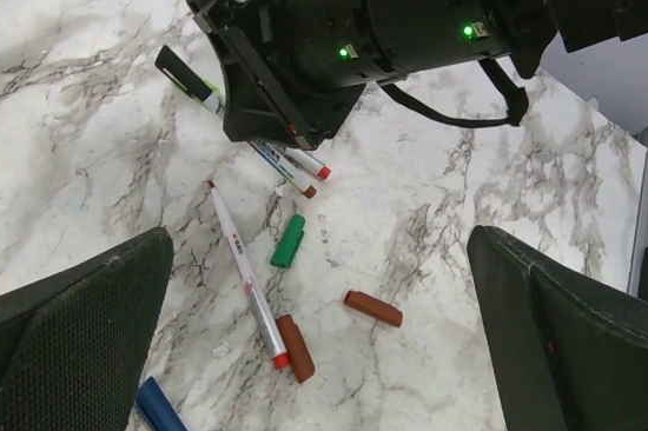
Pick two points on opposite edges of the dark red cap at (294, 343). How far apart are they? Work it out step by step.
True size ≈ 4.1 cm
Endpoints: (285, 315), (307, 379)
Size in pixels = √((307 − 285)² + (379 − 315)²) = 68 px
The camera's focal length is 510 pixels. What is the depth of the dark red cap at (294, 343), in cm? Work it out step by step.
Depth = focal length × true size / size in pixels = 510 × 4.1 / 68 = 30.8 cm
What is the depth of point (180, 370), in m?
0.293
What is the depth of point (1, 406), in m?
0.074
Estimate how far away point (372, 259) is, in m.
0.384
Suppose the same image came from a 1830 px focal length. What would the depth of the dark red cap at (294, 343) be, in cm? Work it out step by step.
Depth = focal length × true size / size in pixels = 1830 × 4.1 / 68 = 110.3 cm
